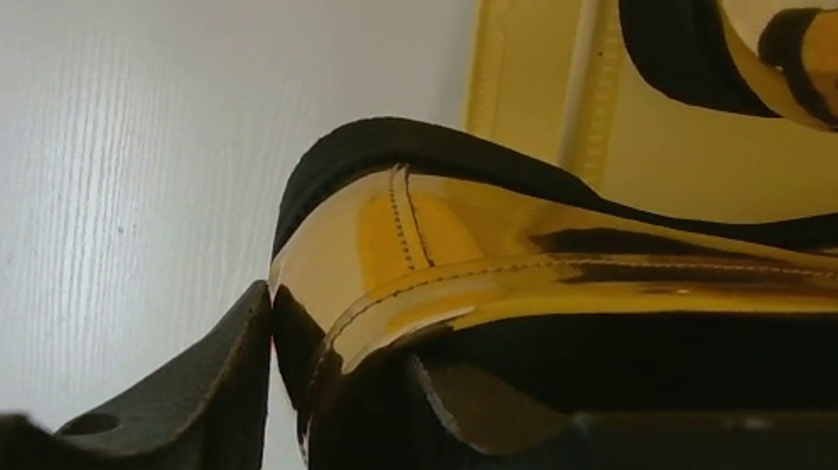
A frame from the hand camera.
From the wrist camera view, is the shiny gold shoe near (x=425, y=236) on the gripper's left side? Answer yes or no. no
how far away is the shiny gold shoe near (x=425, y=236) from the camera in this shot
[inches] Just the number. 4.7
